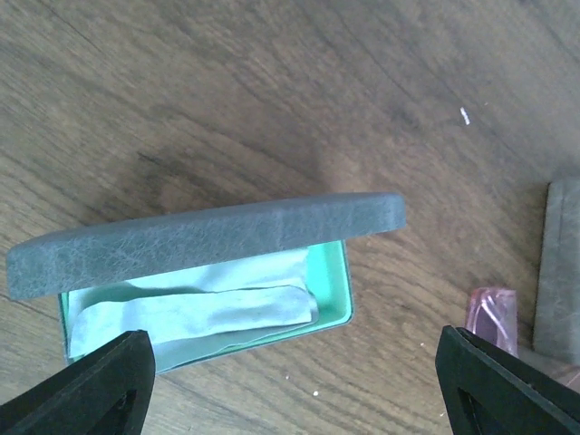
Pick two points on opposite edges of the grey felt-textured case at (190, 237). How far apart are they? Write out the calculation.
Physical size ≈ 15.4 cm
Edges: (7, 272), (402, 198)
Size in pixels = √((402 - 7)² + (272 - 198)²) = 402 px
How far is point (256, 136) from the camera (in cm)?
22.9
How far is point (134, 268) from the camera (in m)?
0.122
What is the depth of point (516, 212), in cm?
31.4
